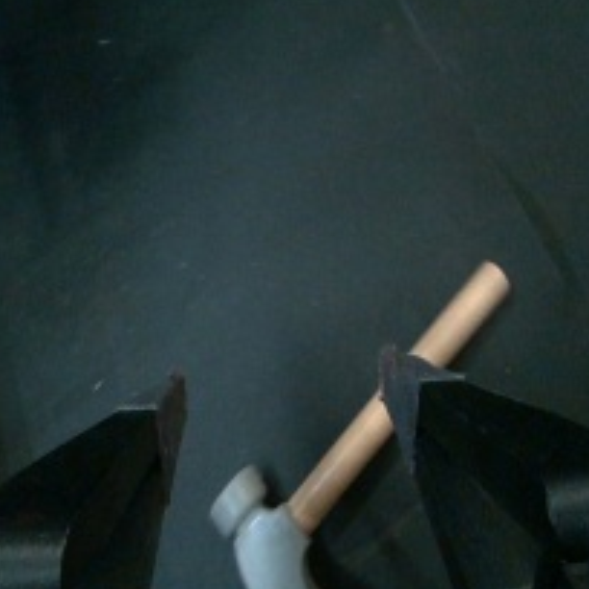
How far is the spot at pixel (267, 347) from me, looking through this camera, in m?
0.230 m or so.
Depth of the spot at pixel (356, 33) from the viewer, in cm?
It's 25.1 cm away.
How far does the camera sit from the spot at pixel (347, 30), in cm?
About 25.2 cm.
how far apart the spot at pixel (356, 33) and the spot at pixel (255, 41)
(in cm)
I'd say 5.8 cm.
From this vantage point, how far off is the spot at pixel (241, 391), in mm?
Close to 229 mm.
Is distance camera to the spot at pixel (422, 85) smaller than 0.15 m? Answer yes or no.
No
